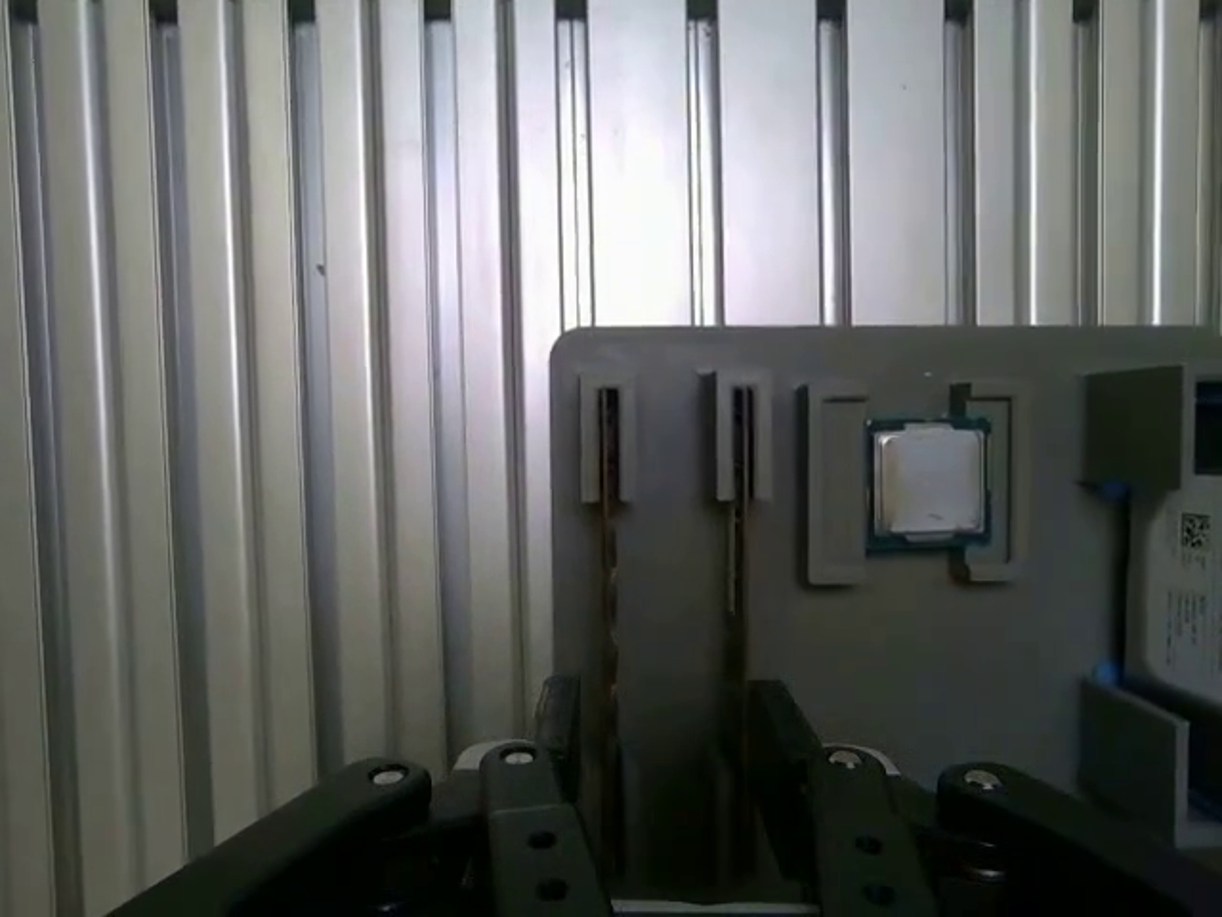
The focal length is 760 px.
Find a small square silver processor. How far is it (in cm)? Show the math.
Pixel: (930, 491)
Edges: (929, 423), (929, 539)
Size in pixels = 539 − 423 = 116 px
Real size ≈ 3.3 cm
Depth = focal length × real size / size in pixels = 760 × 3.3 / 116 = 21.6 cm
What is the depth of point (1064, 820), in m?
0.096
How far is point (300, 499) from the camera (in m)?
0.224
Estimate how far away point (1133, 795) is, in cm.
20.6
